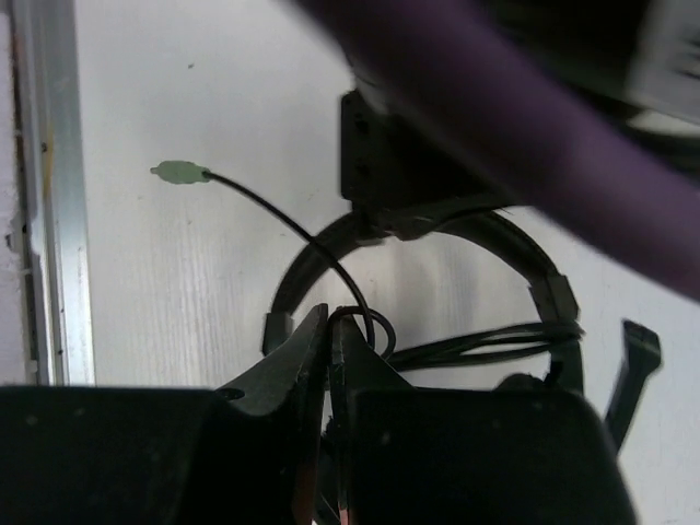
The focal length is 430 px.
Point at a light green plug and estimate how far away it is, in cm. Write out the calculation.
Location: (181, 174)
Endpoints: (151, 172), (205, 172)
Size in the image = 205 − 151 = 54 px
Real size ≈ 3.7 cm
Distance = focal length × real size ÷ size in the image = 430 × 3.7 ÷ 54 = 29.5 cm
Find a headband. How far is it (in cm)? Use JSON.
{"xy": [525, 264], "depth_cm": 22.6}
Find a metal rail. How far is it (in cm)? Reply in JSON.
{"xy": [49, 219], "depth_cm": 29.6}
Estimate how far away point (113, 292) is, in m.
0.297
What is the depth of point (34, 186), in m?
0.295
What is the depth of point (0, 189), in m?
0.287
